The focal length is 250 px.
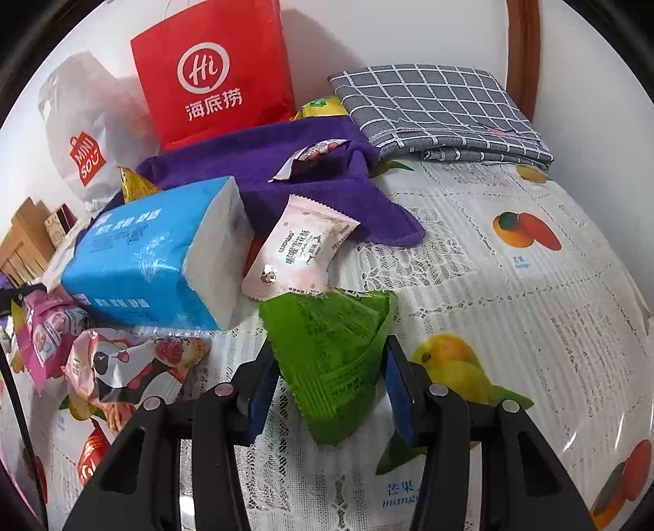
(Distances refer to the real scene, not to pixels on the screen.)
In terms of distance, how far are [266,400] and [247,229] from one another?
0.129 meters

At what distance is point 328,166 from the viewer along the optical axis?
224mm

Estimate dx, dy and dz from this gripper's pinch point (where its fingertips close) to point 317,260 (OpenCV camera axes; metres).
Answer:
(-0.010, -0.047, 0.015)

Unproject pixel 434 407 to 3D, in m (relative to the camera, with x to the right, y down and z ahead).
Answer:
(0.032, 0.040, 0.066)

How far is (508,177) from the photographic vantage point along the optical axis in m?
0.237

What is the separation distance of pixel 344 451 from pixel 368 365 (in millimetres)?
43

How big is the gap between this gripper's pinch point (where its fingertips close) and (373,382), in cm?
3.6

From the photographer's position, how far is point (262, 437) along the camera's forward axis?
0.098 meters

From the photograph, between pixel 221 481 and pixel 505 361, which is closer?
pixel 221 481

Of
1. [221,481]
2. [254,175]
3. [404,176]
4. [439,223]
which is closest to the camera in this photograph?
[221,481]

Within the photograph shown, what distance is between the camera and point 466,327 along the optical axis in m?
0.126

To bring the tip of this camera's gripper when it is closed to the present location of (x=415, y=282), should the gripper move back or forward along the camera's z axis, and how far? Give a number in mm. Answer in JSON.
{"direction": "forward", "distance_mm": 20}

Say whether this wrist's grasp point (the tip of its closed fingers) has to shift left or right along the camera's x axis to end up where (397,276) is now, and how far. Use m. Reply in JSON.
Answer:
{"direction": "right", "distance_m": 0.040}

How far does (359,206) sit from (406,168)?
0.402 ft

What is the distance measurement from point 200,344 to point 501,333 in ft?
0.571

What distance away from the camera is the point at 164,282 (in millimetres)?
105

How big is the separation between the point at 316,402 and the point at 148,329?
0.137 metres

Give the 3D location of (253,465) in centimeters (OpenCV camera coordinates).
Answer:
(-3.6, 8.6, 8.8)

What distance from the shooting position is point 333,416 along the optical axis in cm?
8.4

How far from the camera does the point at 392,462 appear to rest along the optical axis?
86mm

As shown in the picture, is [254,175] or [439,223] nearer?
[439,223]

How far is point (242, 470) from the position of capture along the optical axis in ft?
0.280

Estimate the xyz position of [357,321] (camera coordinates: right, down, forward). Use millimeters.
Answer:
(9, 16, 91)

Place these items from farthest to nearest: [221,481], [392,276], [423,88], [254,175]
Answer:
[423,88]
[254,175]
[392,276]
[221,481]

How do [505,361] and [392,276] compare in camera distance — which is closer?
[505,361]

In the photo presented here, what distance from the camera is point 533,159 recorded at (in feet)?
0.876

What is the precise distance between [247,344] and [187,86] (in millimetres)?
374
